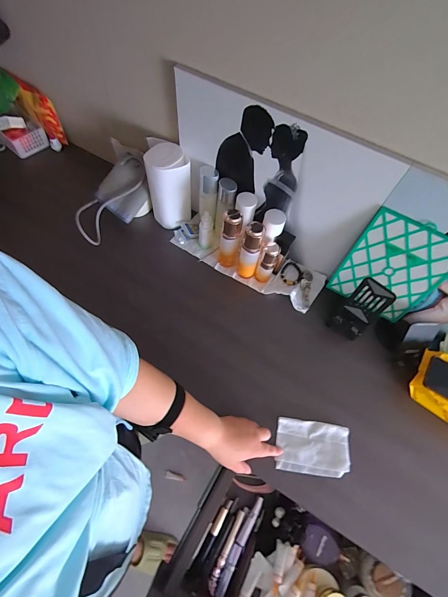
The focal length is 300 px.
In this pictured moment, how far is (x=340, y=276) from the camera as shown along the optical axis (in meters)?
0.667

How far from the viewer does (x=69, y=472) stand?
0.267 m

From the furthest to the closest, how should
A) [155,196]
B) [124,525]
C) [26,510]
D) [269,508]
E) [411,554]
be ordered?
[155,196] → [269,508] → [411,554] → [124,525] → [26,510]

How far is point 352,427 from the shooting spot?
0.600 m

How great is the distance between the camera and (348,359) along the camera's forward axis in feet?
2.161

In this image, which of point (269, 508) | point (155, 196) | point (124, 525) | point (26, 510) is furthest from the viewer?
point (155, 196)

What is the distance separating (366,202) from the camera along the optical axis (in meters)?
0.555

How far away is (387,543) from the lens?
522 mm

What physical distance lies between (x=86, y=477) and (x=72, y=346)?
126mm

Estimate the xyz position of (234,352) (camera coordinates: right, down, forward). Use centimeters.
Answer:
(2.2, 11.9, 66.4)

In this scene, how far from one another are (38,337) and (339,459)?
1.841ft

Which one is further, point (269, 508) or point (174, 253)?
point (174, 253)

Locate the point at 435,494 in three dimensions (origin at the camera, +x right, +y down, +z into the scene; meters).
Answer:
(0.377, 0.349, 0.535)

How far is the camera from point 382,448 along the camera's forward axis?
586 millimetres

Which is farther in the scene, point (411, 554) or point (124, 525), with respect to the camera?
point (411, 554)

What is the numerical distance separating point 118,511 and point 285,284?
1.807 ft

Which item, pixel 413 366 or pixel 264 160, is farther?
pixel 413 366

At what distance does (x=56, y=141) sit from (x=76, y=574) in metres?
1.019

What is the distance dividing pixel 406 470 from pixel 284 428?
0.779ft

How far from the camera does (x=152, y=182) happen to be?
0.676m

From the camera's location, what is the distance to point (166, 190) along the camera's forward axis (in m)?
0.692

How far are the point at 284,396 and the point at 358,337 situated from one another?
0.227 meters

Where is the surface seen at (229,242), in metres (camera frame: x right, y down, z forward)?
(0.012, -0.124, 0.665)
